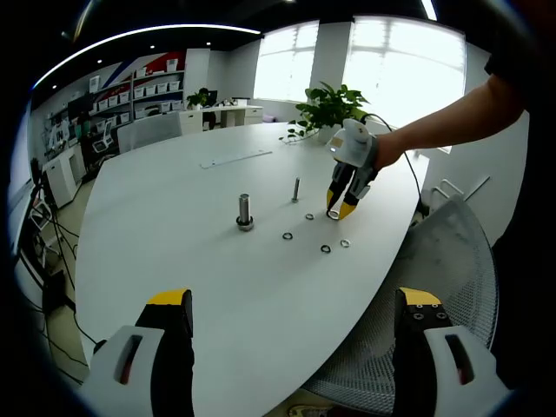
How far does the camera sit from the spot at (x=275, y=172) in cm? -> 56.2
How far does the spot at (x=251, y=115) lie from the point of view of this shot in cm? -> 254.3
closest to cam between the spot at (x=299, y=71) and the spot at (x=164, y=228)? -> spot at (x=164, y=228)
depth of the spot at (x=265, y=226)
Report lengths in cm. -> 34.7
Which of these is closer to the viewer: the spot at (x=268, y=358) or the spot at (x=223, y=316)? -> spot at (x=268, y=358)
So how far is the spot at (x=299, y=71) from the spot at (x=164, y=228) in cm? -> 363.3
